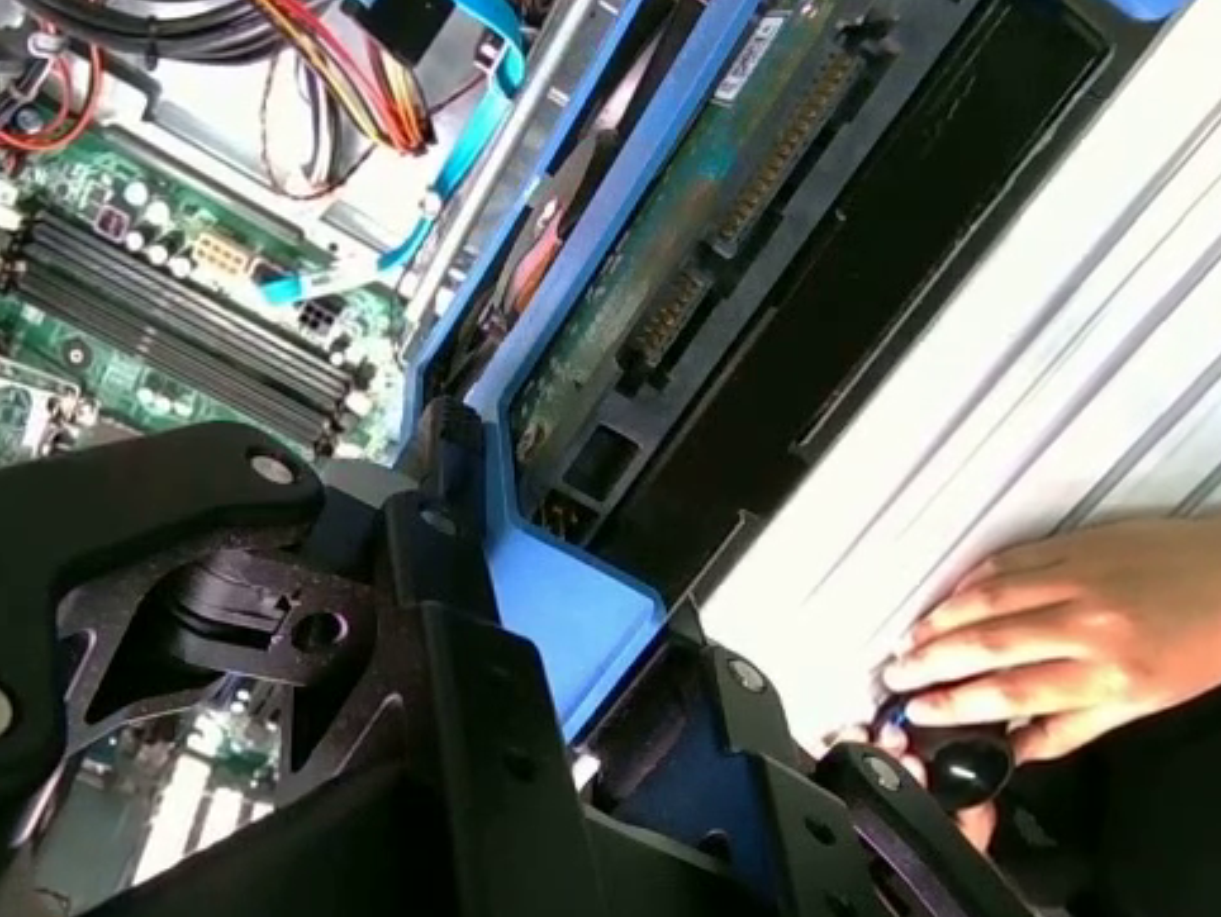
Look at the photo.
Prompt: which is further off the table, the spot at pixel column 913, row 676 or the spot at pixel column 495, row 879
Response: the spot at pixel column 495, row 879

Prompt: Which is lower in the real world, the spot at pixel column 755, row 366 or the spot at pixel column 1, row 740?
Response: the spot at pixel column 755, row 366

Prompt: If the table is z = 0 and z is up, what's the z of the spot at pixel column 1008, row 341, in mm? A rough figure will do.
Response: 0mm

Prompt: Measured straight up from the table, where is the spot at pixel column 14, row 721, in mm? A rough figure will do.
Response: 344mm

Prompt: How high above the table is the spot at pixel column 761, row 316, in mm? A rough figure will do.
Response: 266mm

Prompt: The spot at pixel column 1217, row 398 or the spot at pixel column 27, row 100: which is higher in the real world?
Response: the spot at pixel column 27, row 100

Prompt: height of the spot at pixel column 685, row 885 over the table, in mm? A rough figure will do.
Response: 335mm

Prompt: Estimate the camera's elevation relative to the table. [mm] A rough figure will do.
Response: 399mm

